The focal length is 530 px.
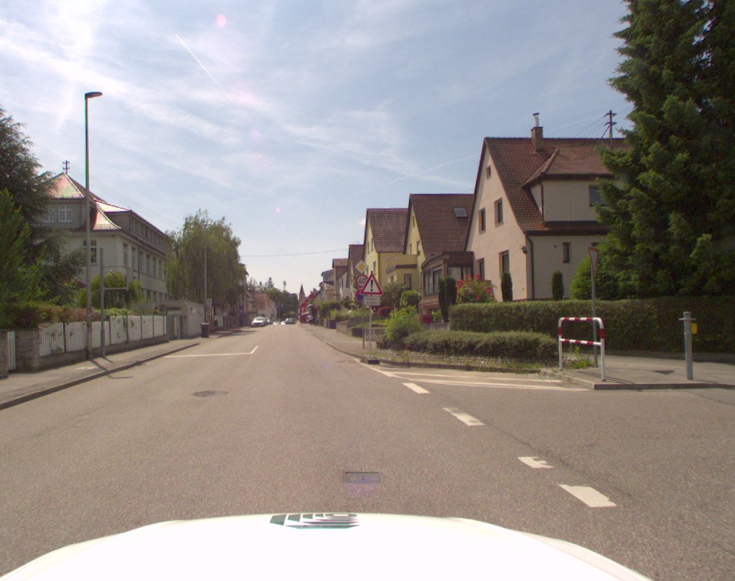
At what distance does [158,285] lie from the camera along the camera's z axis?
173 ft

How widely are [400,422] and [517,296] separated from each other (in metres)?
16.8

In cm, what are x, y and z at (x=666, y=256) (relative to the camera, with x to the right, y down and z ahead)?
(756, -84, 1475)

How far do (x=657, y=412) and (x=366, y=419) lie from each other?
4188mm

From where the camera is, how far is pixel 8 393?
32.6ft

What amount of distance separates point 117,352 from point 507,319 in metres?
15.9

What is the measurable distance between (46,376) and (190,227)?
3789 cm

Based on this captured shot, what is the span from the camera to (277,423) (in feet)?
23.5

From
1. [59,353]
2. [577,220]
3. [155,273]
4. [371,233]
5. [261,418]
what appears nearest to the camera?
[261,418]

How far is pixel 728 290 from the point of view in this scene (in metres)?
14.6

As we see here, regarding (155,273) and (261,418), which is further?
(155,273)

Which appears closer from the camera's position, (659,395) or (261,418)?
(261,418)

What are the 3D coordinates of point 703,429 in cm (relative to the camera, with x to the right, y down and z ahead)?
(400, 168, 690)

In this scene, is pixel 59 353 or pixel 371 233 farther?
pixel 371 233

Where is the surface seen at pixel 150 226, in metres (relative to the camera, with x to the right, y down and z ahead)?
(-21.34, -6.16, 49.58)

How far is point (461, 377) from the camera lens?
41.8ft

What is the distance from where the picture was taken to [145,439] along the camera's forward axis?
634cm

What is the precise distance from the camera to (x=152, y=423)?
716 centimetres

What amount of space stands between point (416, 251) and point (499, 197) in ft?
56.1

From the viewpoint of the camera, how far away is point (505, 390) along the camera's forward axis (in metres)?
10.2

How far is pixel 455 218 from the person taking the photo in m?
46.0

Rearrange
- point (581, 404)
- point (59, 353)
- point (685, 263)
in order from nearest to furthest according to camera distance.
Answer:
point (581, 404) < point (685, 263) < point (59, 353)

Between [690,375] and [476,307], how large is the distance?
10725mm
